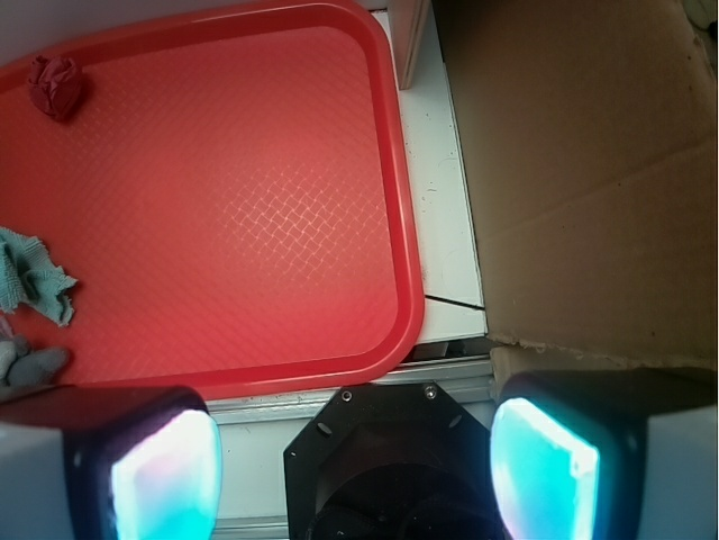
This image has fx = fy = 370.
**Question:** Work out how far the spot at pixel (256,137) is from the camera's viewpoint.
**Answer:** 29.6cm.

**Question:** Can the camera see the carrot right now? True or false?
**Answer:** False.

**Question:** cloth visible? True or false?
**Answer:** True.

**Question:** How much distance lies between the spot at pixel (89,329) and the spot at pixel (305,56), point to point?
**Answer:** 28.3cm.

